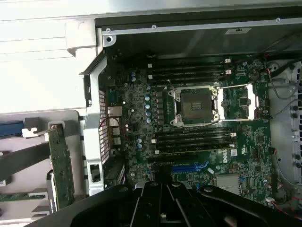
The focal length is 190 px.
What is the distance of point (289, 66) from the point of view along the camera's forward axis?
370 millimetres

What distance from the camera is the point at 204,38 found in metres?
0.264

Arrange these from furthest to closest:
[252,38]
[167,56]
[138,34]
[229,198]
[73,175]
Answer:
[73,175] → [167,56] → [252,38] → [138,34] → [229,198]

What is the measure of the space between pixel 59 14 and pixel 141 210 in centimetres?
40.9

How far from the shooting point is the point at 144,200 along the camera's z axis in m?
0.087

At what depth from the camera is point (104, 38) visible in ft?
0.661

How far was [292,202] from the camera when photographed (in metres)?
0.359

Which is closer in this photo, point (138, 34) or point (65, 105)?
point (138, 34)

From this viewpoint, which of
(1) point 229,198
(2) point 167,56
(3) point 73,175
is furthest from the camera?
(3) point 73,175

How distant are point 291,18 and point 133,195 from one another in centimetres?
24.5

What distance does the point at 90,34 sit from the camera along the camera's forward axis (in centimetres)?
19.8

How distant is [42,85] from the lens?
1.202 feet

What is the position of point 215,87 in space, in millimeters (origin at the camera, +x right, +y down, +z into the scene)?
(123, -53, 349)

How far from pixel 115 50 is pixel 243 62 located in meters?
0.241

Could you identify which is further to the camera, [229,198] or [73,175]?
[73,175]

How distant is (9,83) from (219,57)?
1.357 feet

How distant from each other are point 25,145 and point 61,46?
0.680 feet

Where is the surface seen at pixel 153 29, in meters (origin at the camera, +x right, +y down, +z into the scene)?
(0.003, -0.093, 0.202)

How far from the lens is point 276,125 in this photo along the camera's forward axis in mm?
372

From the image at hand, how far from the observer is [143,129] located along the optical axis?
35.2 cm

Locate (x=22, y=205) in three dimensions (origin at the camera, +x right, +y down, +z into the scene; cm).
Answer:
(-25.2, 17.8, 36.3)

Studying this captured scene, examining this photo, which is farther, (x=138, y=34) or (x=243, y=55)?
(x=243, y=55)

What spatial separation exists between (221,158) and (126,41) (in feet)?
0.892
